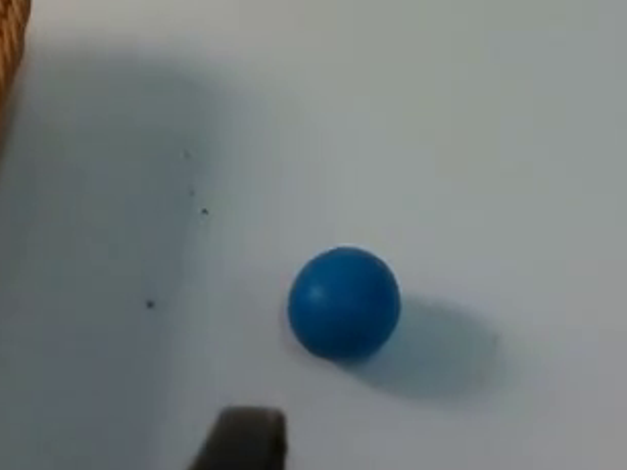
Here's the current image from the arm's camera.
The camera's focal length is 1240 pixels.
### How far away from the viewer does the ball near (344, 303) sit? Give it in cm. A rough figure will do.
about 46 cm

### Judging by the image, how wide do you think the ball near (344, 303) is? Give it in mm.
about 42 mm

